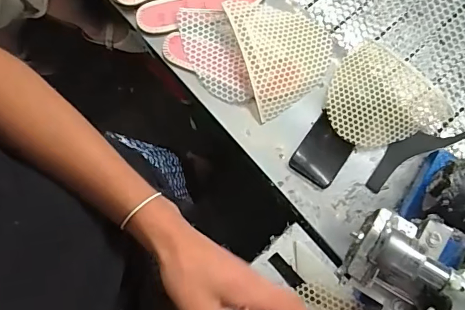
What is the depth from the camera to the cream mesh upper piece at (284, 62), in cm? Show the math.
Opposite edges: (228, 2), (268, 122)
Actual size across the view ≈ 21.7 cm
Size in the image = sqrt((268 - 228)^2 + (122 - 2)^2) = 126 px
Focal length ≈ 400 px
Distance from the camera = focal length * actual size / size in the image = 400 * 21.7 / 126 = 68.9 cm
